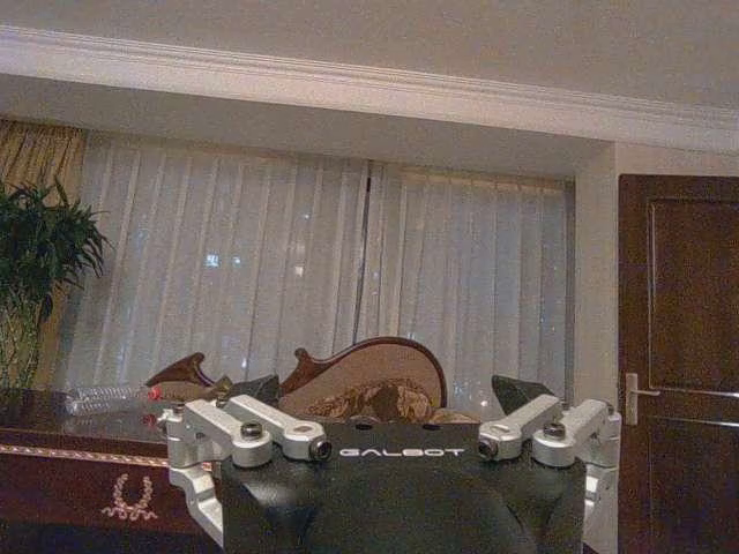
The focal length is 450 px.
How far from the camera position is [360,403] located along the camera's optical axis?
7.342 feet

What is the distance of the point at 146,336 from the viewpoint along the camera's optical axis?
3.106 m

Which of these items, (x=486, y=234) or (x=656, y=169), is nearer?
(x=656, y=169)

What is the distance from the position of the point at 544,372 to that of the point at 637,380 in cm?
106.1

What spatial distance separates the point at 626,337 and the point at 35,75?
3407 millimetres

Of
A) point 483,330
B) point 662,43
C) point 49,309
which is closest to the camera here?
point 662,43

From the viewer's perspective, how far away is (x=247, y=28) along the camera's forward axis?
2.255 m

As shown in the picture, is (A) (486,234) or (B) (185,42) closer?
(B) (185,42)

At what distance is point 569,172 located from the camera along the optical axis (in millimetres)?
3033

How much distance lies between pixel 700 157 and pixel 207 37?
9.157 feet

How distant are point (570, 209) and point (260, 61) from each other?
2.462 m

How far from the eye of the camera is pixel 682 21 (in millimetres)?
1938

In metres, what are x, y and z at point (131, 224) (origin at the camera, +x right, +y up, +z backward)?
(-1.679, 0.399, -3.225)

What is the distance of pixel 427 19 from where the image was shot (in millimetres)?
2078

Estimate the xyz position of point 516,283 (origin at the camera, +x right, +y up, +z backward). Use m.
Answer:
(1.120, -0.025, -3.326)

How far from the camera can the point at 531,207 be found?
344.1cm

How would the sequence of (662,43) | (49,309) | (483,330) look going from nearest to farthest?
(662,43) → (49,309) → (483,330)

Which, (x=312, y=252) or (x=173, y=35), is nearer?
(x=173, y=35)

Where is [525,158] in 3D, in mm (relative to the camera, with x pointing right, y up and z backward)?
(1035, 780, -2891)

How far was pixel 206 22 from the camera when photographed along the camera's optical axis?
7.366 feet

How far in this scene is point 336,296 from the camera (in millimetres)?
3214

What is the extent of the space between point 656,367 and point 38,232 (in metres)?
3.222

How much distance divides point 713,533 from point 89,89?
3.861m
